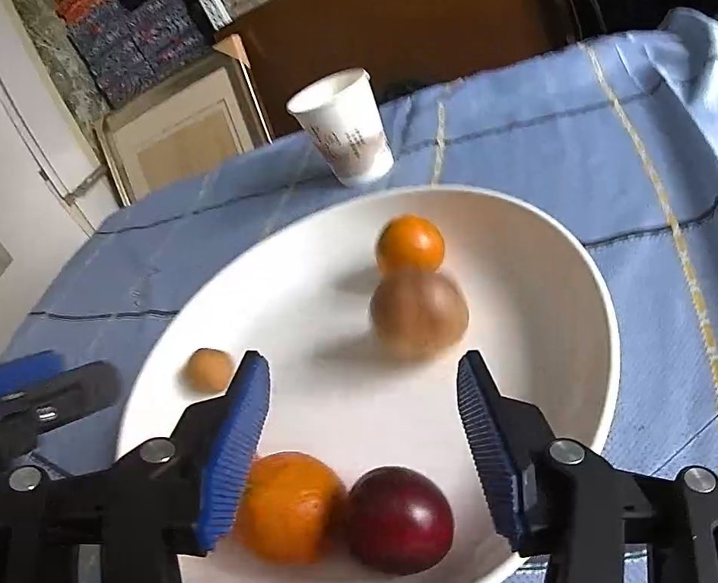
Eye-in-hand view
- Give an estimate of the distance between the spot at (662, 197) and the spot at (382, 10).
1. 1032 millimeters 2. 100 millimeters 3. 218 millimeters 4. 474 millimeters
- 1. 1032 millimeters
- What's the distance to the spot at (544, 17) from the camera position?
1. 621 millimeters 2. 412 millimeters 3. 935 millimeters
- 3. 935 millimeters
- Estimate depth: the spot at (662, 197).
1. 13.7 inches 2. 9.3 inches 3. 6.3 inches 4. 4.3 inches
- 2. 9.3 inches
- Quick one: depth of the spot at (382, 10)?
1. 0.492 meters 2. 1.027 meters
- 2. 1.027 meters
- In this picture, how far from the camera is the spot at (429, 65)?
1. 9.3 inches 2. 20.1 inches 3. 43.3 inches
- 3. 43.3 inches
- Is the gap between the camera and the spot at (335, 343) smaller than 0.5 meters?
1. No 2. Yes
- 2. Yes
